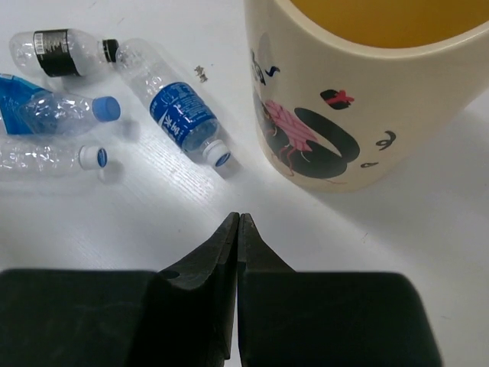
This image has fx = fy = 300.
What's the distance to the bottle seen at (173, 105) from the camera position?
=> 36.4 centimetres
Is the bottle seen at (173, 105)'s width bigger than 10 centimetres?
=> No
